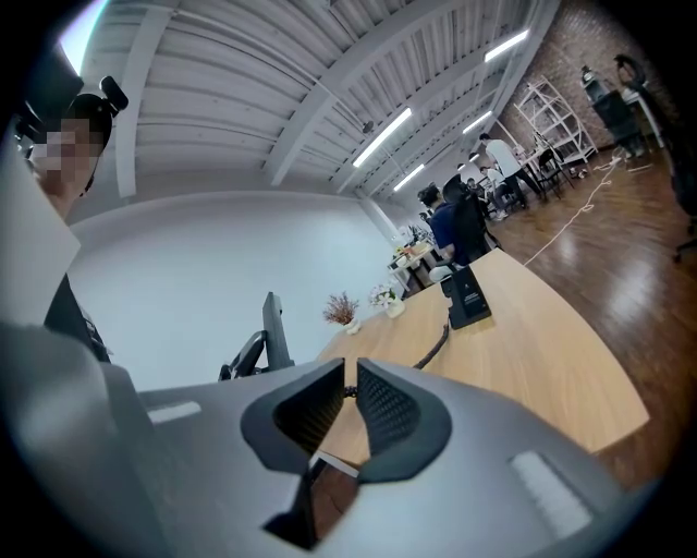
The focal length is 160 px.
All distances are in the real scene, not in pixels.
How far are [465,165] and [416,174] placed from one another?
1.69 m

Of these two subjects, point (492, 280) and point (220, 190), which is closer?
point (492, 280)

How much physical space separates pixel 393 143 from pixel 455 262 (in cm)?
357.4

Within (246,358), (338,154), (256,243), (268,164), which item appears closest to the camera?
(246,358)

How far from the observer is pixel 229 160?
1.40m

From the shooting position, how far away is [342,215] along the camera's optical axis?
10.272 ft

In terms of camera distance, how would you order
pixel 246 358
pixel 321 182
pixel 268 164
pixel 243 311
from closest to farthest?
pixel 246 358 → pixel 243 311 → pixel 268 164 → pixel 321 182

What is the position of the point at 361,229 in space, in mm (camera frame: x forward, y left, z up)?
(3398, -239, 1009)

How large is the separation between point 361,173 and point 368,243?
1.94 m

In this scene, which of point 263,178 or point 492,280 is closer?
point 492,280

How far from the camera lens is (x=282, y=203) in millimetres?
2063

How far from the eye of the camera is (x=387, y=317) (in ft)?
2.81

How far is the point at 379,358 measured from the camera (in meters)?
0.57

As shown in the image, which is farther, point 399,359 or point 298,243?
point 298,243

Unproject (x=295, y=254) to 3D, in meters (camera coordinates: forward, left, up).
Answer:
(1.845, 0.626, 0.262)

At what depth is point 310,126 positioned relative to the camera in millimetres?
1439

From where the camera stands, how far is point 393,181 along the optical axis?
4.51 meters

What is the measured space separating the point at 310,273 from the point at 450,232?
58.11 inches

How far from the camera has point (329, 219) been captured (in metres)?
2.72

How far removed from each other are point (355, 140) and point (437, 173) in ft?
10.86

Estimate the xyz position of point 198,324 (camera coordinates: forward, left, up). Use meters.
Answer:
(0.889, 1.055, -0.330)

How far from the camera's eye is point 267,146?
62.74 inches

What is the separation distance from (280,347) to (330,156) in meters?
3.23
